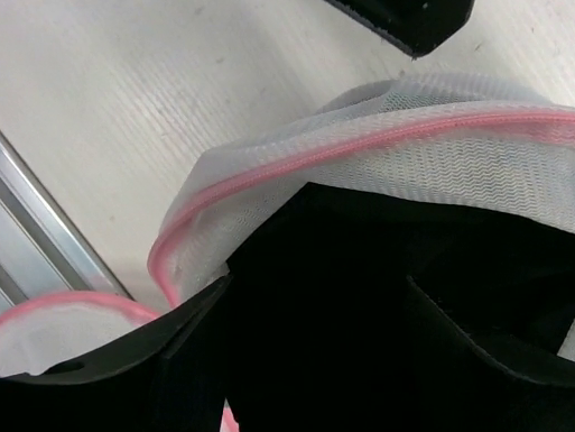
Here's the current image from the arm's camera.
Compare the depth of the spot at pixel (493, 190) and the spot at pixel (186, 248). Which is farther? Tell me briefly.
The spot at pixel (186, 248) is the more distant one.
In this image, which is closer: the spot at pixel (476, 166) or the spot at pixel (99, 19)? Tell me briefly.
The spot at pixel (476, 166), it seems.
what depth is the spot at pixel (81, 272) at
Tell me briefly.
The camera is 22.8 centimeters from the spot at pixel (81, 272).
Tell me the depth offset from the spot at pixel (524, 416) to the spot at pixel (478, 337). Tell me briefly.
Roughly 3.0 centimeters farther from the camera.
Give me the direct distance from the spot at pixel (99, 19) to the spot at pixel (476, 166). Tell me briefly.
Just about 18.8 centimeters.
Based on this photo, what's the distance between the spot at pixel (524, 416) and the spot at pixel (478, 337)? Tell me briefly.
I get 3.1 centimeters.
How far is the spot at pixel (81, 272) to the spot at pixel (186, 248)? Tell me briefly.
I'd say 11.4 centimeters.
